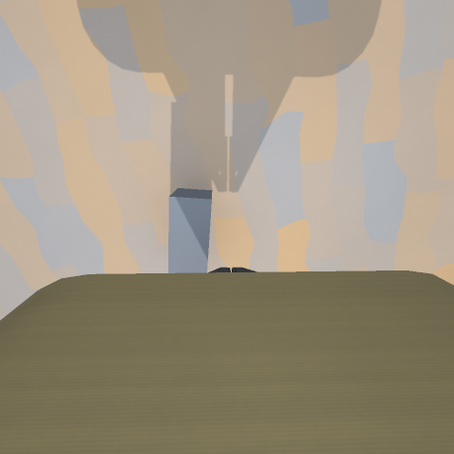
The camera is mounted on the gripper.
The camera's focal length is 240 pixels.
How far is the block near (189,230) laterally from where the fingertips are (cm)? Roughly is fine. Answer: 2 left
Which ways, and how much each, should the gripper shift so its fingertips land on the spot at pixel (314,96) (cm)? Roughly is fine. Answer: 4 right, 8 up, 2 forward
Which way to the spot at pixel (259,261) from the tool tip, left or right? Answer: right
